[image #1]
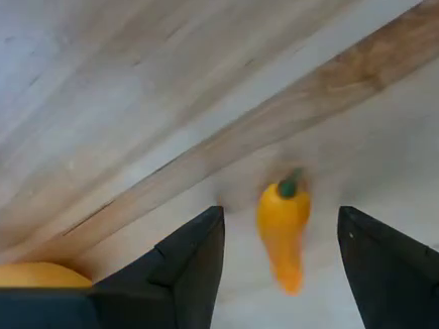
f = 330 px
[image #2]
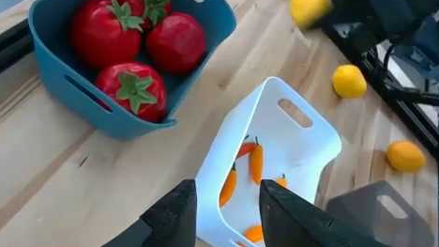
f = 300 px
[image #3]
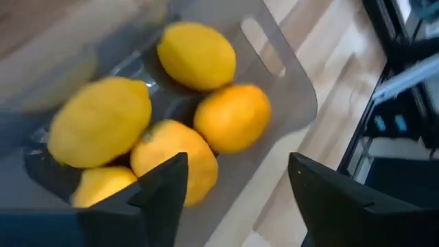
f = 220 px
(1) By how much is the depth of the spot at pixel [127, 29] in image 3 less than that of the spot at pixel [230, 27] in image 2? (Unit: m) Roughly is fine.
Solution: 0.18 meters
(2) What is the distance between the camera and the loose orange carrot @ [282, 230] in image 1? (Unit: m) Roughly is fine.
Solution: 0.11 meters
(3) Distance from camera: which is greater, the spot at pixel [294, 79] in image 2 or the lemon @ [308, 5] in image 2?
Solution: the spot at pixel [294, 79] in image 2
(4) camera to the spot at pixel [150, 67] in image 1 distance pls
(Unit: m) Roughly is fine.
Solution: 0.08 meters
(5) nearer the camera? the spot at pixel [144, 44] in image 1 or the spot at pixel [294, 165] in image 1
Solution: the spot at pixel [144, 44] in image 1
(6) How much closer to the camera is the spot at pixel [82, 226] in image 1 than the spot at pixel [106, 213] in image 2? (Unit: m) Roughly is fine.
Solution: 0.15 meters
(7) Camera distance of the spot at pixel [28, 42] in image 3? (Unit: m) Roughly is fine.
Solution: 0.15 meters
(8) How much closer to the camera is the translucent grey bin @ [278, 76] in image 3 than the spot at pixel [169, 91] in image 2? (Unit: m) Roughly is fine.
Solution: 0.08 meters
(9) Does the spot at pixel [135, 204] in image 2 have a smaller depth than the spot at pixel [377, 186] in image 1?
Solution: nope
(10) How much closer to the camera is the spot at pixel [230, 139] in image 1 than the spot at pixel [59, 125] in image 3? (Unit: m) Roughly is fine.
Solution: 0.03 meters
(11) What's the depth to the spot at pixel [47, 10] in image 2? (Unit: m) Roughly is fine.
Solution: 0.25 meters
